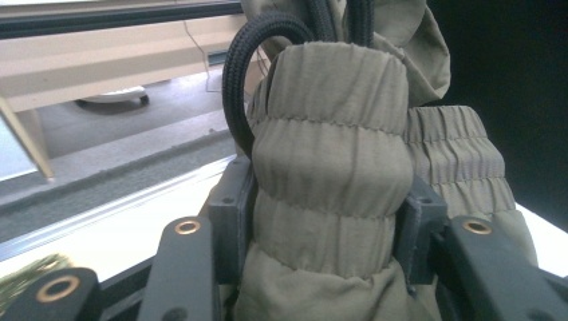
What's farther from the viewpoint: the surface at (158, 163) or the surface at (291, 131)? the surface at (158, 163)
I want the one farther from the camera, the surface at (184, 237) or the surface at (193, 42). the surface at (193, 42)
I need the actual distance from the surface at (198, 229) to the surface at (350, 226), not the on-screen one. 3.7cm
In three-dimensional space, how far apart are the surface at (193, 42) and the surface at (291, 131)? 142.9cm
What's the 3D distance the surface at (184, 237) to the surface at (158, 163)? 143.5cm
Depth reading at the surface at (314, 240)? 7.0cm
